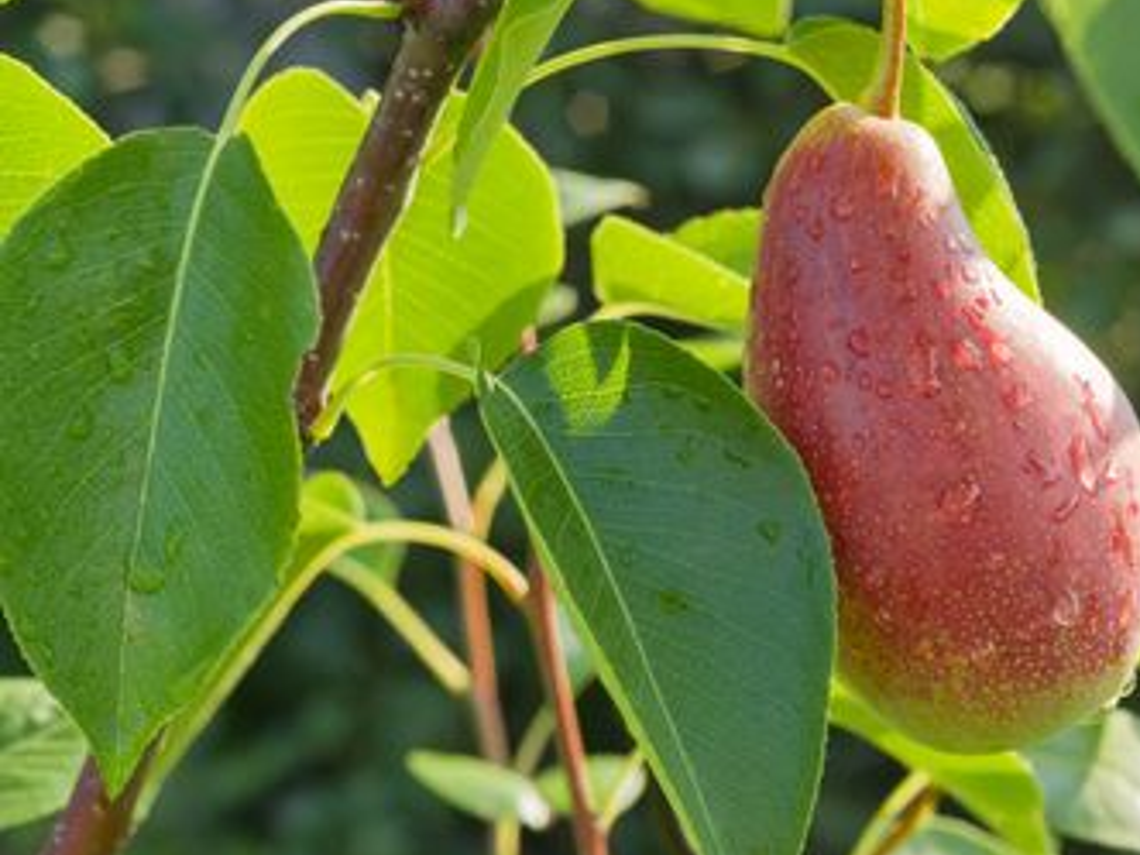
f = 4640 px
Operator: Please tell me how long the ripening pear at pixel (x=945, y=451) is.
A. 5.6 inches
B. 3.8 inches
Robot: B
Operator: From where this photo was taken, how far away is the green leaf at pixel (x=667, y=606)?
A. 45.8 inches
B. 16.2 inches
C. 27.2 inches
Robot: C
